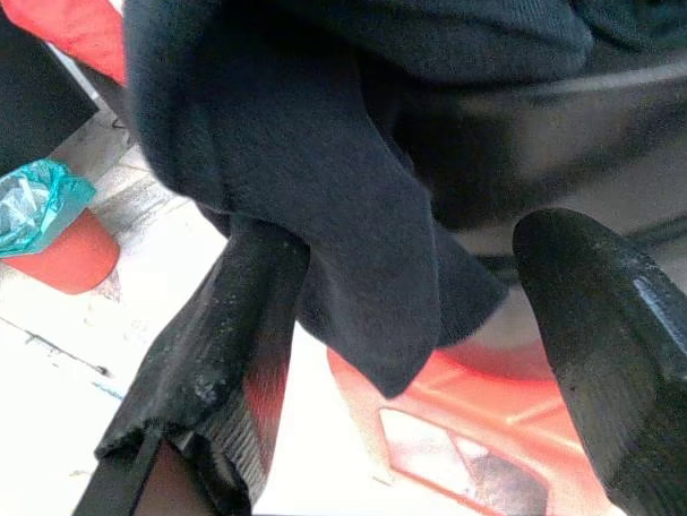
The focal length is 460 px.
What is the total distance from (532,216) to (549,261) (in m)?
0.014

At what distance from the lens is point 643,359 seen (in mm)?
59

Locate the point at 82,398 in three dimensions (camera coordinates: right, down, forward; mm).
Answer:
(-533, 287, 937)

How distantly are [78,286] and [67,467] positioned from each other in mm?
361

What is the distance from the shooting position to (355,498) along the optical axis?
712 millimetres

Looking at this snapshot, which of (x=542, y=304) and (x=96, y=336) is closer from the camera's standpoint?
(x=542, y=304)

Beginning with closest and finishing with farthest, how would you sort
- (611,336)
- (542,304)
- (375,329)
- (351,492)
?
(611,336), (542,304), (375,329), (351,492)

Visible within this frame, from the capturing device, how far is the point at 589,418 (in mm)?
74

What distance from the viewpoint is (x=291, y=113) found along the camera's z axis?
0.085 metres

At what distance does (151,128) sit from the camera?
7.5cm

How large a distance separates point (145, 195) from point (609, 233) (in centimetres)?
136.8

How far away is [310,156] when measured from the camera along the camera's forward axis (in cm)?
8.7

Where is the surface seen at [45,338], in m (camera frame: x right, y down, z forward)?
(-0.702, 0.191, 1.082)

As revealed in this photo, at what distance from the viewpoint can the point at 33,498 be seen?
2.802 feet

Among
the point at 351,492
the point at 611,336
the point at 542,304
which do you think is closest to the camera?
the point at 611,336

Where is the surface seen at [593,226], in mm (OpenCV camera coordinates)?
(46, -6, 83)

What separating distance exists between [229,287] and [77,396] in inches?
41.81

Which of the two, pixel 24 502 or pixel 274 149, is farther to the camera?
pixel 24 502

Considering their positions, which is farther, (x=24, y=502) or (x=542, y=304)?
(x=24, y=502)

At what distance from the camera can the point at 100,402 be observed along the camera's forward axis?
918 millimetres

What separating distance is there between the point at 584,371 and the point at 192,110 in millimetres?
78

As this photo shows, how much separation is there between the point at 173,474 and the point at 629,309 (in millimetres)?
67

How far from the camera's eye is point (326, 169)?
88 millimetres
